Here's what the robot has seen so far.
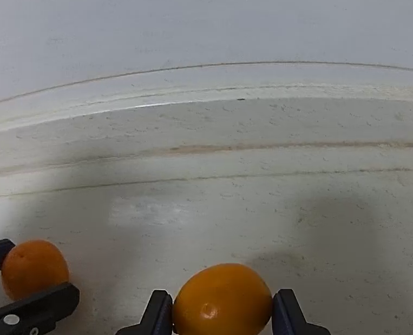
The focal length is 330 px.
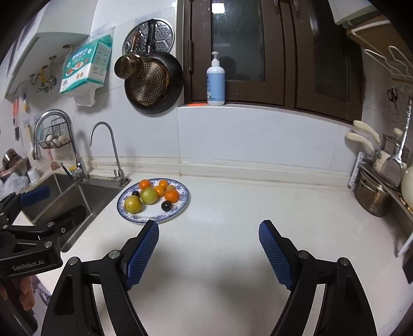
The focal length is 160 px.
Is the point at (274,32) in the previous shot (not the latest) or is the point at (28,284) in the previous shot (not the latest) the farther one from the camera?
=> Given the point at (274,32) in the previous shot (not the latest) and the point at (28,284) in the previous shot (not the latest), the farther one from the lens is the point at (274,32) in the previous shot (not the latest).
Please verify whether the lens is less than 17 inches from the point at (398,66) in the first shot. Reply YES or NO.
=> YES
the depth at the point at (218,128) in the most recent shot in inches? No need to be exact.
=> The camera sees the point at (218,128) in the most recent shot at a depth of 20 inches.
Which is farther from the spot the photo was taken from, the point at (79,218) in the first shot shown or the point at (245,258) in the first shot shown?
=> Of the point at (79,218) in the first shot shown and the point at (245,258) in the first shot shown, the one with the larger depth is the point at (79,218) in the first shot shown.
